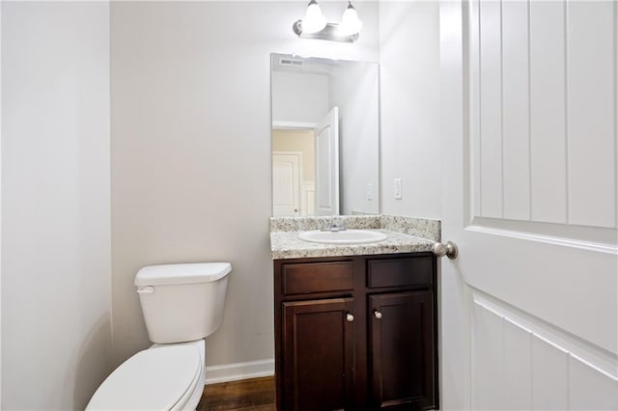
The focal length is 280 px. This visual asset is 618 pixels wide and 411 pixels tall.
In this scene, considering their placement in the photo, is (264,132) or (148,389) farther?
(264,132)

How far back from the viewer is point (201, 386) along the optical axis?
44.3 inches

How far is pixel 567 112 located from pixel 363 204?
1347mm

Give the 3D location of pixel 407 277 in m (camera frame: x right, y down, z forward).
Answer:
(0.43, 0.32, 1.24)

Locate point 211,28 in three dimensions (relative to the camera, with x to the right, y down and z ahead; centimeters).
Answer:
(-58, -106, 168)

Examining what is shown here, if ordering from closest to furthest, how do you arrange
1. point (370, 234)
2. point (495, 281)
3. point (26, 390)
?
1. point (495, 281)
2. point (26, 390)
3. point (370, 234)

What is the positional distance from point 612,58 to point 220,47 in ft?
5.76

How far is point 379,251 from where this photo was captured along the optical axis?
3.90ft

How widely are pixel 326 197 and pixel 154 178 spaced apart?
1.04 m

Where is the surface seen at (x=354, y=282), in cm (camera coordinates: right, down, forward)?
(20, 33, 119)

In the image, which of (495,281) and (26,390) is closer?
(495,281)

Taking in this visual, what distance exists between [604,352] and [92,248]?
6.07 feet

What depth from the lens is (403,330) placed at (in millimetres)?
1224

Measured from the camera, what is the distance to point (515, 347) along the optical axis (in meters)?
0.65

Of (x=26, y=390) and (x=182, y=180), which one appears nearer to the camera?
(x=26, y=390)

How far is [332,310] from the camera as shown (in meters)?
1.16

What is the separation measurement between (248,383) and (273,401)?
22 centimetres

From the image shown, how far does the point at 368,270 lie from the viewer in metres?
1.20

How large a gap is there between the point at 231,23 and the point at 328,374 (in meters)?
1.97

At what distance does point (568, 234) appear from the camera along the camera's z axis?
517 mm

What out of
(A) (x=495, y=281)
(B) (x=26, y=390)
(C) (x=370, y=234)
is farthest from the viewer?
(C) (x=370, y=234)

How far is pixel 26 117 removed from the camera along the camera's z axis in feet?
3.33

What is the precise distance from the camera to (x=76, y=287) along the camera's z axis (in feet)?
4.17
